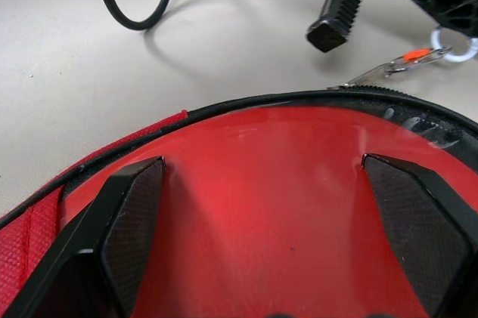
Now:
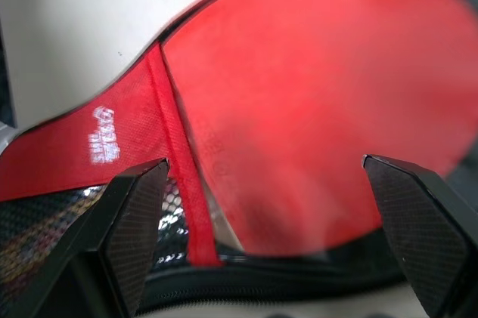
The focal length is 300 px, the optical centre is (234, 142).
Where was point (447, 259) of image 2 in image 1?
on the gripper
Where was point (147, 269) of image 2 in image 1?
on the gripper
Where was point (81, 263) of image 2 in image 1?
on the gripper
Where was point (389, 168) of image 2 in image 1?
on the gripper
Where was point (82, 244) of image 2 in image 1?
on the gripper
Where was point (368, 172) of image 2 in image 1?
on the gripper
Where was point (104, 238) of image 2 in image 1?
on the gripper
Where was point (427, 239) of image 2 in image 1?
on the gripper
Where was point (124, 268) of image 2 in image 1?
on the gripper
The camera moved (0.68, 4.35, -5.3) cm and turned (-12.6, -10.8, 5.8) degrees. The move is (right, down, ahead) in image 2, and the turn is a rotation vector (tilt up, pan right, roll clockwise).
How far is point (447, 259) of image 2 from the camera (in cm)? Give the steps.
Match in image 1: it moves with the camera, so can't triangulate
Estimated depth ≈ 6.4 cm
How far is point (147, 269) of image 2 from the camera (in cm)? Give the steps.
Match in image 1: it moves with the camera, so can't triangulate
Estimated depth ≈ 8.0 cm
